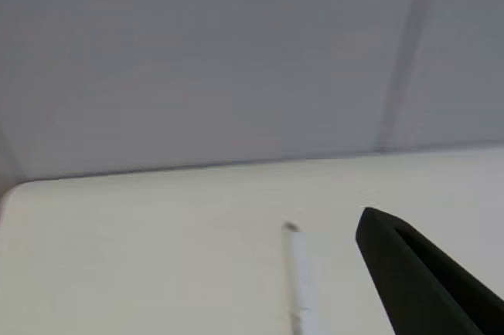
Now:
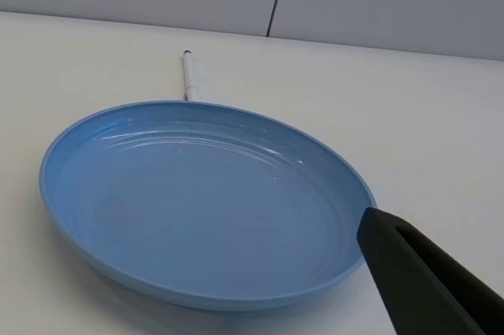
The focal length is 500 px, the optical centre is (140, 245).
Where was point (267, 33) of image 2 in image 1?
[383, 147]
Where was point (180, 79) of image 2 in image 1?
[294, 276]
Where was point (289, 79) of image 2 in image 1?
hidden
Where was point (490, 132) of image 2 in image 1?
out of view
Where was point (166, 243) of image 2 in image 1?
out of view
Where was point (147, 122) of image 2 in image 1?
out of view
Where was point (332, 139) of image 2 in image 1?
out of view
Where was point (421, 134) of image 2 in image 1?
out of view
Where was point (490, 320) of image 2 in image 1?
on the gripper
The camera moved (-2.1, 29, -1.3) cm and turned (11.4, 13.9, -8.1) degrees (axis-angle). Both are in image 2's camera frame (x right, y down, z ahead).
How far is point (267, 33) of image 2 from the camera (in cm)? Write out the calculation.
Match in image 1: (383, 147)
Lens distortion: small
Corrected for the turn = (383, 147) rotated by (-11.4, -13.9, 8.1) degrees = (248, 275)
Disparity in y = 275 - 33 = 242 px
Pixels from centre = 275 - 245 = 30 px
Depth = (focal length * move down - pixels from centre * move ahead) / disparity = (500 * 29 - 30 * (-1.3)) / 242 = (14500 - (-39)) / 242 = 14539 / 242 = 60.1 cm
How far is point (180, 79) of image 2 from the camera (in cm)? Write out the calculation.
Match in image 1: (294, 276)
Lens distortion: small
Corrected for the turn = (294, 276) rotated by (-11.4, -13.9, 8.1) degrees = (158, 388)
Disparity in y = 388 - 79 = 309 px
Pixels from centre = 388 - 245 = 143 px
Depth = (focal length * move down - pixels from centre * move ahead) / disparity = (500 * 29 - 143 * (-1.3)) / 309 = (14500 - (-185.9)) / 309 = 14685.9 / 309 = 47.5 cm
